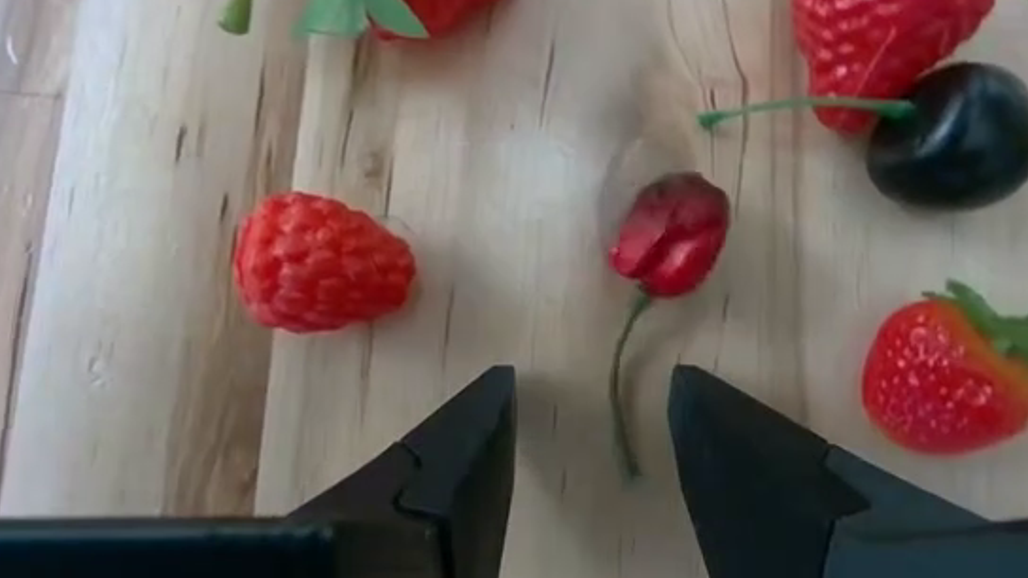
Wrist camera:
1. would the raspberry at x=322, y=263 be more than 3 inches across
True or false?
False.
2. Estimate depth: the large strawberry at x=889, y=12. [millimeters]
Approx. 96 millimeters.
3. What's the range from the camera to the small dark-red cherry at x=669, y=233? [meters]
Approx. 0.104 meters.
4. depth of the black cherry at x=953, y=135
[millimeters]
Approx. 99 millimeters.
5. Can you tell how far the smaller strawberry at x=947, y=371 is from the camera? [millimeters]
Approx. 99 millimeters.
